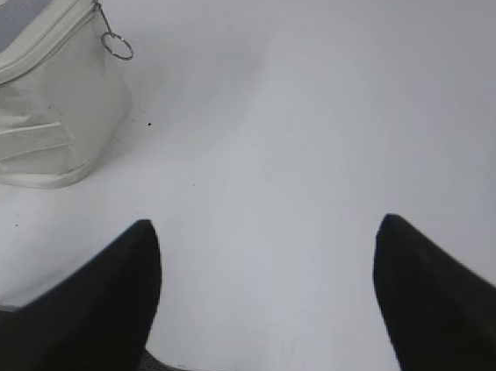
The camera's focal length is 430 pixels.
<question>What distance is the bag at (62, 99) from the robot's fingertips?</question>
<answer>27.4 centimeters away.</answer>
